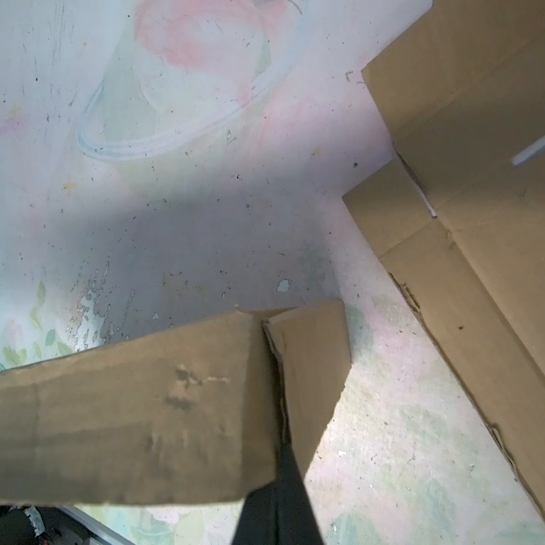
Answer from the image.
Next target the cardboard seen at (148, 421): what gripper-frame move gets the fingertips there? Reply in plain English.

Approximately 36 mm to the left, 12 mm up and 4 mm forward.

